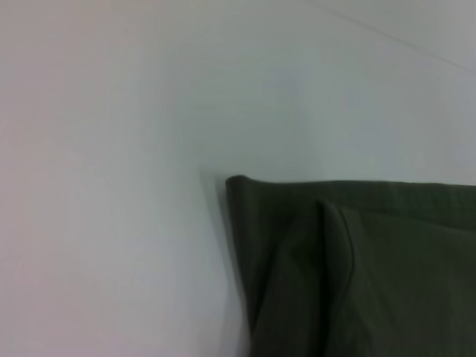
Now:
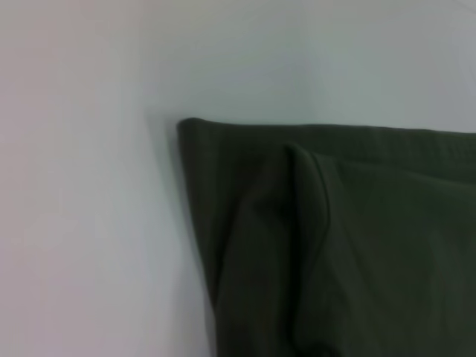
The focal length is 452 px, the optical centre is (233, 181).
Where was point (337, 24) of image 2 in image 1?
[354, 91]
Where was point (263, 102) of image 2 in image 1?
[294, 160]
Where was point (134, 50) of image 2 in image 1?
[189, 121]
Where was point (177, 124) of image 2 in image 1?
[226, 181]
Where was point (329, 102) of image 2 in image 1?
[350, 159]
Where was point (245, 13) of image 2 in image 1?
[276, 86]
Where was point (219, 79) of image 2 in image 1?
[257, 142]
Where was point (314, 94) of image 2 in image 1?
[337, 152]
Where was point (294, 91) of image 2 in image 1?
[320, 150]
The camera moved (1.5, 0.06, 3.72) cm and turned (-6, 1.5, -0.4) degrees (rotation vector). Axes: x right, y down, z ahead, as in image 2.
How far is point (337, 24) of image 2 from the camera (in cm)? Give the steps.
Same point in image 1: (354, 91)
Lens distortion: small
Without the rotation = (354, 91) rotated by (6, -1.5, 0.4) degrees = (345, 42)
Parallax in y = 42 - 24 = 18 px
Pixels from centre = 42 - 181 = -139 px
Depth = (focal length * move down - pixels from centre * move ahead) / parallax = (452 * 0.06 - (-139) * 3.72) / 18 = (27.12 - (-517.08)) / 18 = 544.2 / 18 = 30.2 cm
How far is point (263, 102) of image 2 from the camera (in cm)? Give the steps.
Same point in image 1: (294, 160)
Lens distortion: small
Without the rotation = (294, 160) rotated by (6, -1.5, 0.4) degrees = (283, 113)
Parallax in x = 283 - 263 = 20 px
Pixels from centre = 283 - 233 = 50 px
Depth = (focal length * move right - pixels from centre * move ahead) / parallax = (452 * 1.5 - 50 * 3.72) / 20 = (678 - 186) / 20 = 492 / 20 = 24.6 cm
